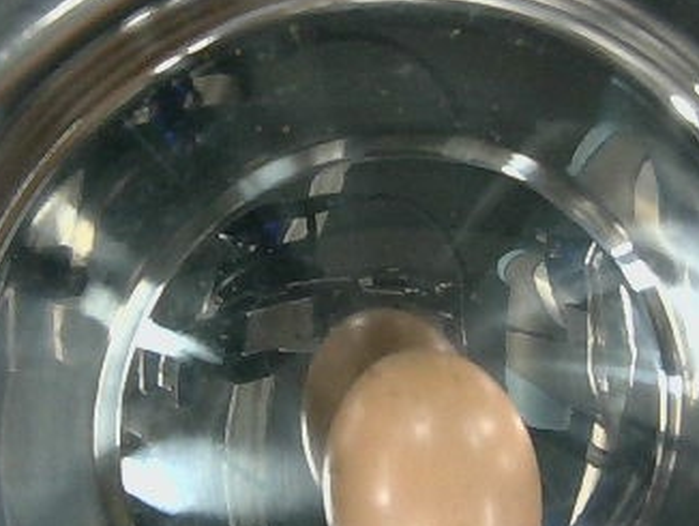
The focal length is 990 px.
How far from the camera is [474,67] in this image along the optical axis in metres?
0.215

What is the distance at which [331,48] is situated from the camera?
0.207 metres

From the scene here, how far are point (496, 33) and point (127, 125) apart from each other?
0.258 feet

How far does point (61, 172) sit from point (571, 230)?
11.7 centimetres

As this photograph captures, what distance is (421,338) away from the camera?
0.227 m

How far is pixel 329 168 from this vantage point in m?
0.226

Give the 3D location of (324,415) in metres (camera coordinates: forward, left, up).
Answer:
(0.230, 0.006, -0.035)

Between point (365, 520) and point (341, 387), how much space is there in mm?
37

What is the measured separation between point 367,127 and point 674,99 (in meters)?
0.067

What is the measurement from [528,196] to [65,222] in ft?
0.343

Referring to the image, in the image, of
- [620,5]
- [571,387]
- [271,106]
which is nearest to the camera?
[620,5]

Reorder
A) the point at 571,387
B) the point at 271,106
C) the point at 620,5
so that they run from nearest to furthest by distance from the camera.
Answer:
the point at 620,5
the point at 271,106
the point at 571,387

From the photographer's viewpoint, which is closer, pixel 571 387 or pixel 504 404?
pixel 504 404

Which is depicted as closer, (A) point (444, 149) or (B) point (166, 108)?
(B) point (166, 108)

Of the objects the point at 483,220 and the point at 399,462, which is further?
the point at 483,220

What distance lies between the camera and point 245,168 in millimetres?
220

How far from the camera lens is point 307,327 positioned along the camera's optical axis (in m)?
0.232

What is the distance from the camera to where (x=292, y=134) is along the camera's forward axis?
8.65 inches

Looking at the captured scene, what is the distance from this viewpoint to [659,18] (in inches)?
7.63

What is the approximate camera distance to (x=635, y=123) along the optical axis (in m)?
0.221

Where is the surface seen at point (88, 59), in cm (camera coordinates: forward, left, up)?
(16.9, 4.5, 3.5)

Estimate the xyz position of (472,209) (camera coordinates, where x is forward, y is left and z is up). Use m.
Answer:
(0.232, -0.029, 0.013)

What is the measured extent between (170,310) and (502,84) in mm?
90
